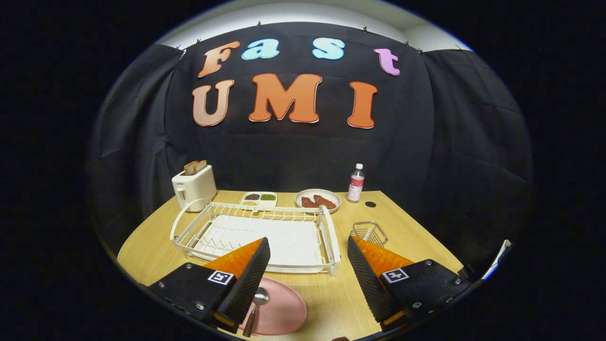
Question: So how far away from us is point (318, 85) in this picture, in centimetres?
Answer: 64.2

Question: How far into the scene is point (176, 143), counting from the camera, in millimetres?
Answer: 687

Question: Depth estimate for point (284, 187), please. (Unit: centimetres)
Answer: 82.4

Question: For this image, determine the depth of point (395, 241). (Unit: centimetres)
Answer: 38.7

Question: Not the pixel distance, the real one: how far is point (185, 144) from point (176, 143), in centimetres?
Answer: 8.5

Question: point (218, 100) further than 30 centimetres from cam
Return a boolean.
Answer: True

